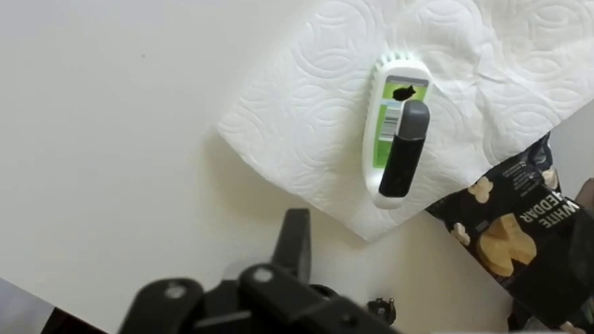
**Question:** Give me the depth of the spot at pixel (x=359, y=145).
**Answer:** Depth: 14.5 in.

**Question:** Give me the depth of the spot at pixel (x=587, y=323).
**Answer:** Depth: 13.2 in.

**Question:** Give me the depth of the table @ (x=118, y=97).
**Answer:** Depth: 14.5 in.

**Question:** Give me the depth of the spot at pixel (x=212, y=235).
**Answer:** Depth: 17.5 in.

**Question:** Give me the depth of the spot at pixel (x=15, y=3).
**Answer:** Depth: 13.1 in.

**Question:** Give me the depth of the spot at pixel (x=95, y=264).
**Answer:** Depth: 18.5 in.

